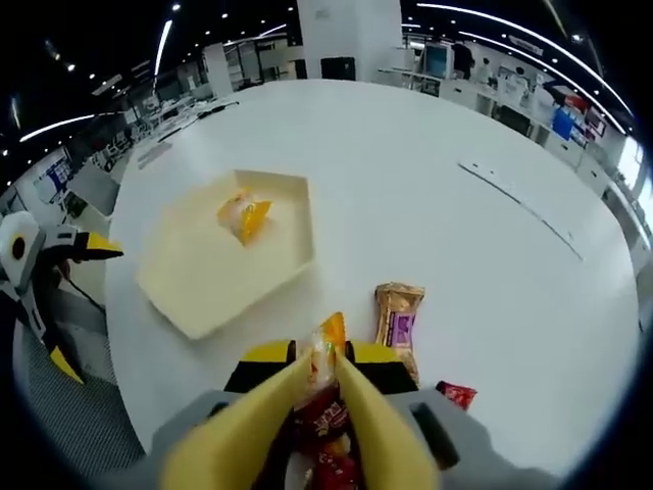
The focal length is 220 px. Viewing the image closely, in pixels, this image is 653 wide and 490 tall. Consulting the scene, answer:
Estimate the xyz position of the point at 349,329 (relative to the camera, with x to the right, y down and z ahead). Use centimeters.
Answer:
(2.1, 6.4, 16.0)

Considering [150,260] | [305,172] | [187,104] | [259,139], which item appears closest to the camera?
[150,260]

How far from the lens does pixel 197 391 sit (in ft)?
0.425

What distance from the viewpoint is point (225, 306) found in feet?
0.574

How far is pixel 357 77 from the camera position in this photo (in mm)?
2024

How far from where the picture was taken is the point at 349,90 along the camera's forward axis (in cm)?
71.1

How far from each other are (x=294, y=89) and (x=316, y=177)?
880 millimetres

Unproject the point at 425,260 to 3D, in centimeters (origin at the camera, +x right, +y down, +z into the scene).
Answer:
(10.0, 1.3, 19.1)

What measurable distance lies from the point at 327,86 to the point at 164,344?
3.634ft

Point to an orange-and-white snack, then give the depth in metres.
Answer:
(327, 352), 0.117 metres

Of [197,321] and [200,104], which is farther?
[200,104]

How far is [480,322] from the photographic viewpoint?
144 mm

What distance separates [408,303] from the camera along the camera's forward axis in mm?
151

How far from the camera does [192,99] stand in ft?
11.875

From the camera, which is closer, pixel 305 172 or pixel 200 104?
pixel 305 172

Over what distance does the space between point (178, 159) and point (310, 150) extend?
380 millimetres

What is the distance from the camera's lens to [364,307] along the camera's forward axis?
6.69 inches

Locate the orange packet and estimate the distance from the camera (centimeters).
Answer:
[243, 216], 21.6 centimeters

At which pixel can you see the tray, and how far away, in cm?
(214, 276), 19.8 cm

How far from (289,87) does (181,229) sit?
1.079m
